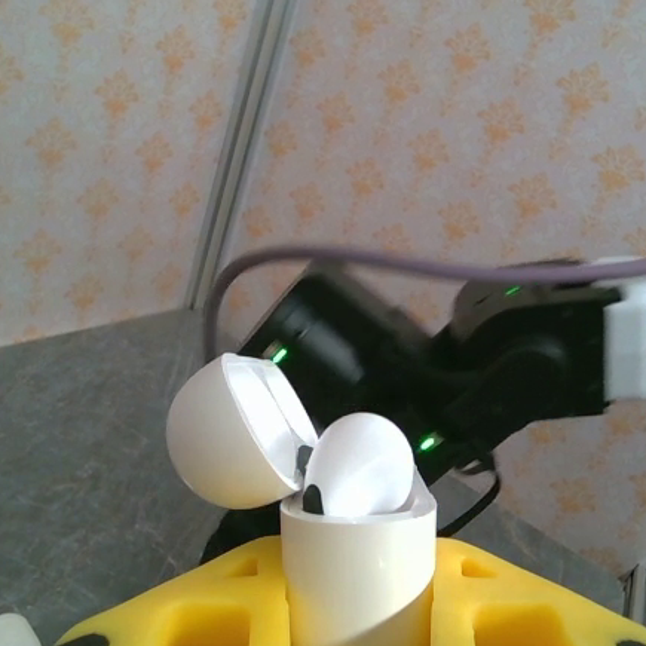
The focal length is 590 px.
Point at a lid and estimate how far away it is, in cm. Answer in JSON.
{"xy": [232, 431], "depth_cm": 7.2}
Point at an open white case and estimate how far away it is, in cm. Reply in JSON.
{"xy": [354, 594], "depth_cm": 6.9}
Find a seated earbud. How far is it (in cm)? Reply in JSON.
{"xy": [360, 468], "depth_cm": 7.5}
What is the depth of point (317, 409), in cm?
27.7
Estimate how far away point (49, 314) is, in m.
0.72
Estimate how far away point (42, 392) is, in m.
0.61
